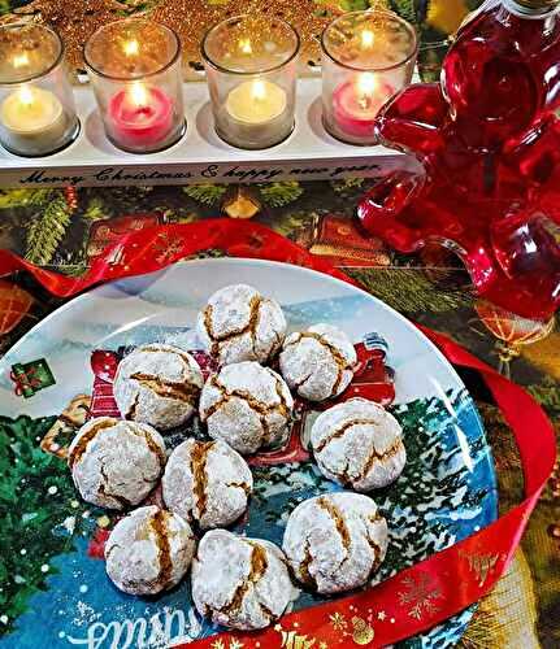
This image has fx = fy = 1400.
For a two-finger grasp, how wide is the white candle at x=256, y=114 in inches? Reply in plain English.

Best guess: 1.5 in.

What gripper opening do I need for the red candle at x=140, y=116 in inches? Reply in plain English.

Around 1.3 in, I'd say.

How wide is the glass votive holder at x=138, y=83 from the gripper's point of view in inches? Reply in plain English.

Close to 1.8 in.

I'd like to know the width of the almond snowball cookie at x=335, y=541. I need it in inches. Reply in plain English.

roughly 1.7 in

